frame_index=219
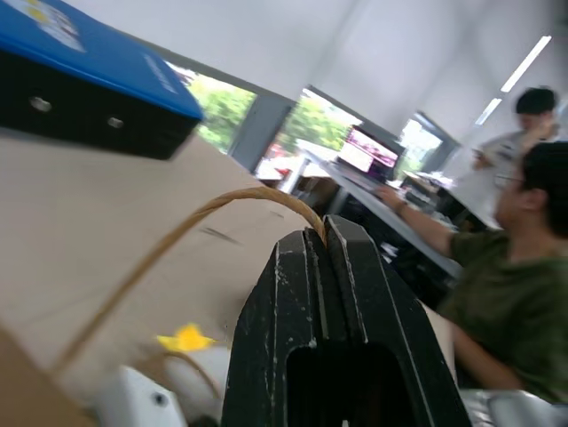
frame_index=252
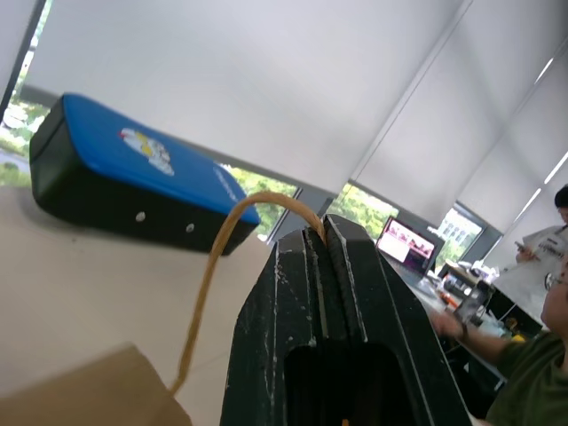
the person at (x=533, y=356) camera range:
92 cm
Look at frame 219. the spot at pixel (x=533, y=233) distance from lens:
84 cm
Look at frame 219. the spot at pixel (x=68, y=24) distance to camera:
42 cm
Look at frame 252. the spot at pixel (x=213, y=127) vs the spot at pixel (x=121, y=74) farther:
The spot at pixel (x=213, y=127)
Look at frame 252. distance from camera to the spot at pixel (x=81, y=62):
68 cm
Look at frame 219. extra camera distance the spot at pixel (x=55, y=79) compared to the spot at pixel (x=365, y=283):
30 cm
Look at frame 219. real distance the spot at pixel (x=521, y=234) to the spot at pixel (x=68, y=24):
99 cm
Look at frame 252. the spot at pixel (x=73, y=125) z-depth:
44 cm
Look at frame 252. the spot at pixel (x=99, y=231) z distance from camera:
49 cm
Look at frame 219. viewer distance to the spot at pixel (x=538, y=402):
26 cm
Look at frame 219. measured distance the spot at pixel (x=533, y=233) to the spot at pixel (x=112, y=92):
93 cm
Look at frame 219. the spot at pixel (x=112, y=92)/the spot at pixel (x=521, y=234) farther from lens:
The spot at pixel (x=521, y=234)
